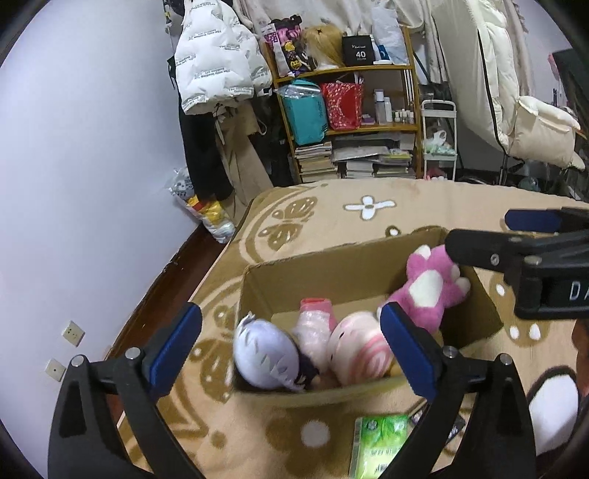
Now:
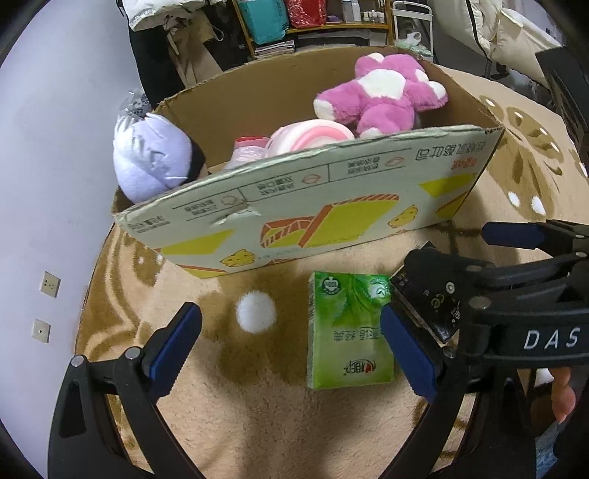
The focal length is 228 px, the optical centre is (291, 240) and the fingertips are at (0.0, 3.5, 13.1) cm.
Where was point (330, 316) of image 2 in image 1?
[369, 443]
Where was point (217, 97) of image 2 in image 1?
[293, 272]
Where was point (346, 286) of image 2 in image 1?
[381, 425]
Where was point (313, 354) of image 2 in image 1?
[357, 462]
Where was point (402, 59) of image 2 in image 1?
[443, 255]
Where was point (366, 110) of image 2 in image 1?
[412, 319]
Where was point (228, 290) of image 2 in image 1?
[293, 418]
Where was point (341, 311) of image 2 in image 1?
[376, 439]
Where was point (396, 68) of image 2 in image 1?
[438, 267]
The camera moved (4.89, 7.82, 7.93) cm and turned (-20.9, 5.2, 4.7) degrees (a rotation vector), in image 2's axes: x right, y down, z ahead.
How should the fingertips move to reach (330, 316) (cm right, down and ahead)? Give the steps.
Match in image 1: (369, 443)
Lens distortion: too large to triangulate
Depth: about 12.8 cm
Right of the camera: about 2.3 cm
Down from the camera: about 4.5 cm
From the fingertips = (right, down, depth) - fingertips = (2.3, 4.5, 12.8) - (0.0, 3.5, 13.1) = (2.3, 1.0, -0.3) cm
Between the fingers? maybe
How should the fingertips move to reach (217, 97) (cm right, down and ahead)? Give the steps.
Match in image 1: (293, 272)
Lens distortion: too large to triangulate
Depth: about 17.7 cm
Right of the camera: about -7.1 cm
Down from the camera: about -13.6 cm
From the fingertips = (right, down, depth) - fingertips = (-7.1, -13.6, 17.7) - (0.0, 3.5, 13.1) = (-7.1, -17.1, 4.6) cm
Between the fingers? no
